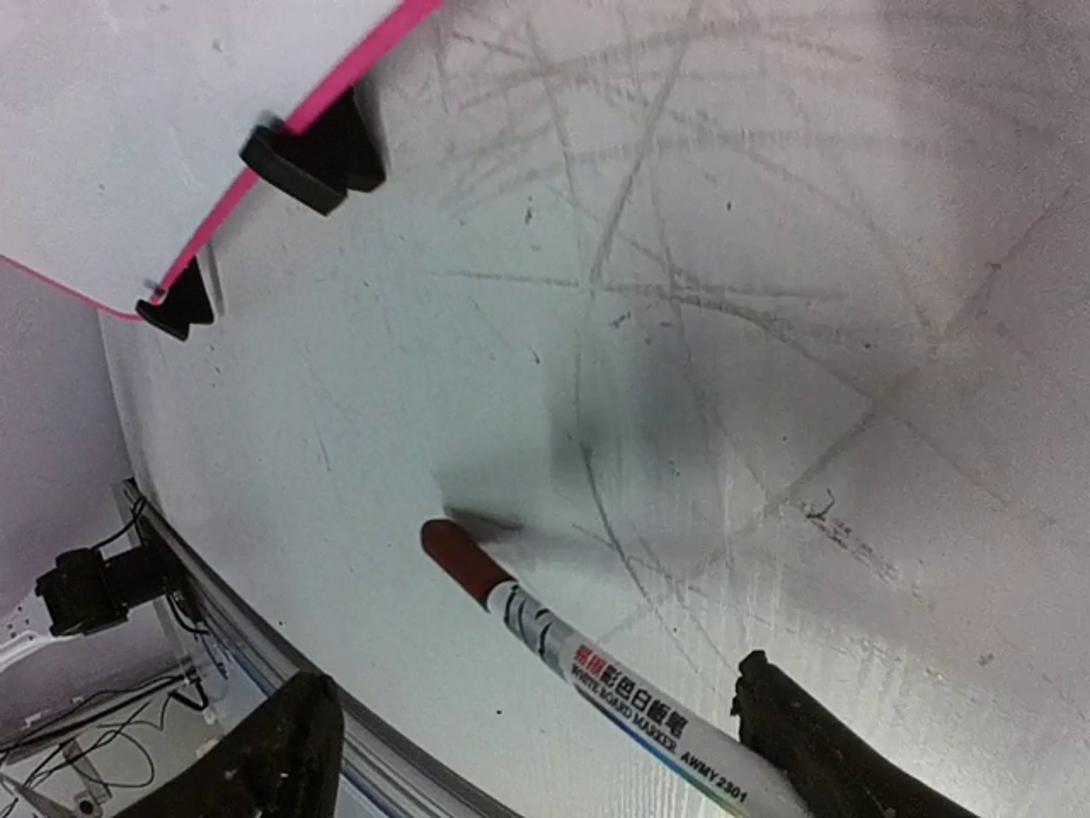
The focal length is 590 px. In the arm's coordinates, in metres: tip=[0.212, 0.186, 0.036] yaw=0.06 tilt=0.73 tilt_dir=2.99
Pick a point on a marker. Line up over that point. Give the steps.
Marker: at (596, 663)
Spot straight below the gripper: (594, 662)
Gap right in the picture ≈ 0.000 m
Gap up in the picture ≈ -0.001 m
Picture right, in the arm's axes = (cos(yaw), sin(yaw)) = (cos(0.06), sin(0.06)) = (0.998, 0.060)
Picture up, in the arm's axes = (-sin(yaw), cos(yaw)) = (-0.060, 0.998)
Move = gap right * picture right + gap up * picture up = 0.000 * (0.998, 0.060) + (-0.001) * (-0.060, 0.998) = (0.000, -0.001) m
New position = tip + move = (0.212, 0.186) + (0.000, -0.001) = (0.212, 0.185) m
Distance to move = sqrt(0.000^2 + (-0.001)^2) = 0.001 m
Lined up to begin with (within 0.02 m)? 0.001 < 0.02, so yes
